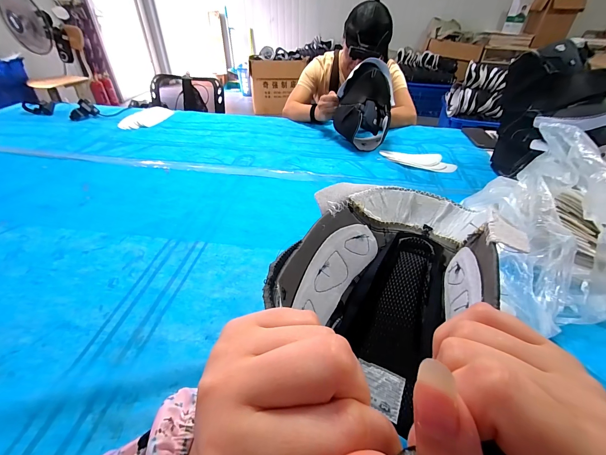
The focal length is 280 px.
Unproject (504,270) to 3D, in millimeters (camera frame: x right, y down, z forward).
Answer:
(309, 66, 437)

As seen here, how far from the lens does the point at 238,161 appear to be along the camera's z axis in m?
0.838

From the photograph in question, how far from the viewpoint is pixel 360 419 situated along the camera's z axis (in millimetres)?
89

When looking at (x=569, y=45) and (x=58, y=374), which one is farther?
(x=569, y=45)

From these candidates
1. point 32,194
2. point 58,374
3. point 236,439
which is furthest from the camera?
point 32,194

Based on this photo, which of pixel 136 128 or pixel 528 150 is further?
pixel 136 128

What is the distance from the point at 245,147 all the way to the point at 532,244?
76.4 cm

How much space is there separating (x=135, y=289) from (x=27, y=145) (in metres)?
0.823

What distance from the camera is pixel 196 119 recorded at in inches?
44.08

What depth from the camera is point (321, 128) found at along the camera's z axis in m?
1.056

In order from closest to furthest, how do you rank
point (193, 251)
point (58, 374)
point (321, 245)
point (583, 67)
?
point (321, 245)
point (58, 374)
point (193, 251)
point (583, 67)

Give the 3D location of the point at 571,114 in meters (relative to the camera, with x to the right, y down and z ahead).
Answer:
(0.574, -0.242, 0.609)

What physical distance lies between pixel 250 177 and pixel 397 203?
52.9 centimetres

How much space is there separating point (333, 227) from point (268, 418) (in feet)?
0.604

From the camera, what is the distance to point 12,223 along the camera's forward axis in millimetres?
623

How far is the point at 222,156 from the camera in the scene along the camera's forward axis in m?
0.860

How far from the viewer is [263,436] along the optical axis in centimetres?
8.8

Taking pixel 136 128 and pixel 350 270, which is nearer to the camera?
pixel 350 270

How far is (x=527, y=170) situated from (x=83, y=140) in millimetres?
1274

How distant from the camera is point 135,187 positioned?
727 mm

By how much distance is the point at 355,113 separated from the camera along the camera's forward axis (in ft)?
2.826

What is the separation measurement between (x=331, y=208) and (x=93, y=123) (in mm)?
1224

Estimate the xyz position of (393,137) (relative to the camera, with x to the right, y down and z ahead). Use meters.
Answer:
(0.319, -0.320, 1.010)
